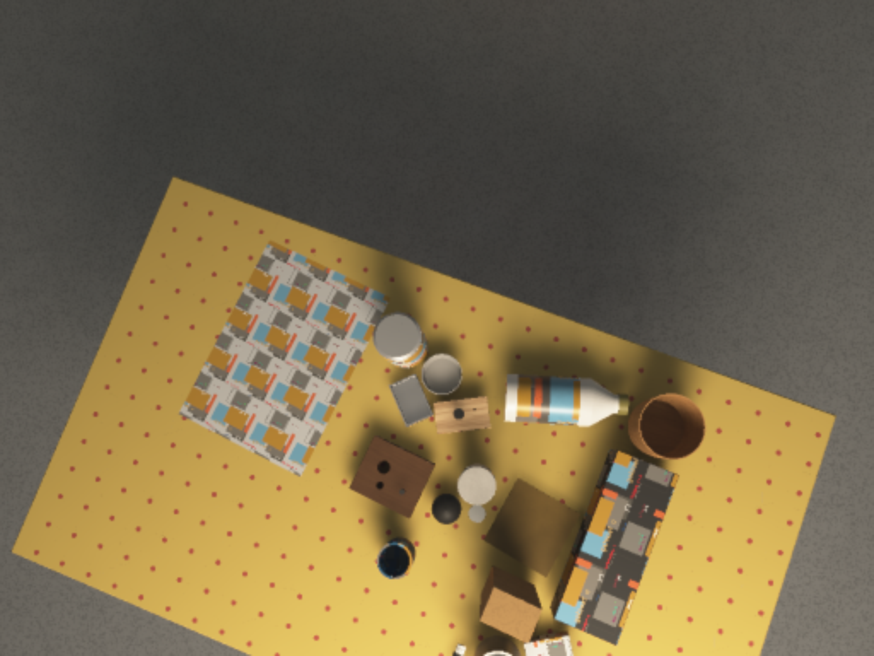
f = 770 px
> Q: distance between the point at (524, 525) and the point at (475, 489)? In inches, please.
Approximately 4.6 in.
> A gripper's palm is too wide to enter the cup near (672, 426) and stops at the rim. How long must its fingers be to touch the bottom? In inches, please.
Approximately 3.8 in.
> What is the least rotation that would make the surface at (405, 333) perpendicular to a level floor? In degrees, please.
Approximately 90°.
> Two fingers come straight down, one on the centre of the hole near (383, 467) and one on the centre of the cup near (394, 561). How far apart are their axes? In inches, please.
Approximately 4.9 in.
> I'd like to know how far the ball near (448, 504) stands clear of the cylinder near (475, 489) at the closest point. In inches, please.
Approximately 0.4 in.
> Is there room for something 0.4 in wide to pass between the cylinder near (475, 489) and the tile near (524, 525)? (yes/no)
Yes.
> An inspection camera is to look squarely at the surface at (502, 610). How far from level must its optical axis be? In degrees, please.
Approximately 90°.
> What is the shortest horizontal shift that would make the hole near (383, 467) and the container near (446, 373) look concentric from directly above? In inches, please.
Approximately 6.2 in.
